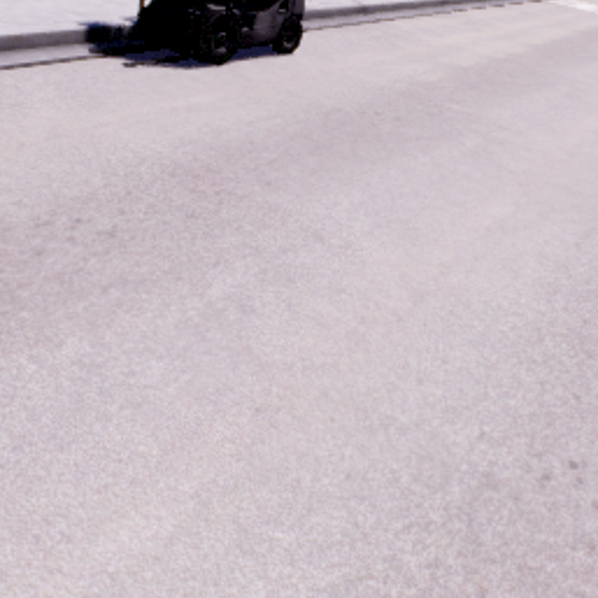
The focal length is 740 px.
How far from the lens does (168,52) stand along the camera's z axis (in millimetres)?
10250

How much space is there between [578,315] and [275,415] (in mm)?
2738

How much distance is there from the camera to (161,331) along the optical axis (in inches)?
181

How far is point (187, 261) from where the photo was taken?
5354 mm

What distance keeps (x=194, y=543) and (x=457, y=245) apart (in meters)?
3.77

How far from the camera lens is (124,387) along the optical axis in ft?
13.6

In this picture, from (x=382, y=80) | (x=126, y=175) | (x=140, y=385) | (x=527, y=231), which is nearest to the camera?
(x=140, y=385)

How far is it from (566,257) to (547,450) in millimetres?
2761

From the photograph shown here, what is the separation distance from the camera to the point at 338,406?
4275mm

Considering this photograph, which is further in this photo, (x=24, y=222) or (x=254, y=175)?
(x=254, y=175)

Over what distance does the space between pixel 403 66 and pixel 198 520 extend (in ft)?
33.5

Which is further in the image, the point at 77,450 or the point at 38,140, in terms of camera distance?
the point at 38,140

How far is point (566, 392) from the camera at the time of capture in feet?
15.5

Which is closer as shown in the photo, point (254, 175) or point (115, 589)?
point (115, 589)

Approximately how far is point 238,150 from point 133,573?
4938mm

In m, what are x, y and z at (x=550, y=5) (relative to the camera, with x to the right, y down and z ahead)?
(9.23, -10.78, 25.47)

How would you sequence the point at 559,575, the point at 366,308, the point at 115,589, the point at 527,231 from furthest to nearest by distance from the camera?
the point at 527,231 → the point at 366,308 → the point at 559,575 → the point at 115,589

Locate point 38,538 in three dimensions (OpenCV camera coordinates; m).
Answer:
(-1.04, 0.93, 3.28)

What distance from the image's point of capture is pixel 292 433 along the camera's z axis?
403 cm

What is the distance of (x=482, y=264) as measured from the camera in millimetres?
6107

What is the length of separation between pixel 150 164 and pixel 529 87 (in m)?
8.26

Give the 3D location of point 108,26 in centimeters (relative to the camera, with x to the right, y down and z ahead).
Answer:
(-257, -371, 981)

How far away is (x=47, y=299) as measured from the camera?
4702 millimetres
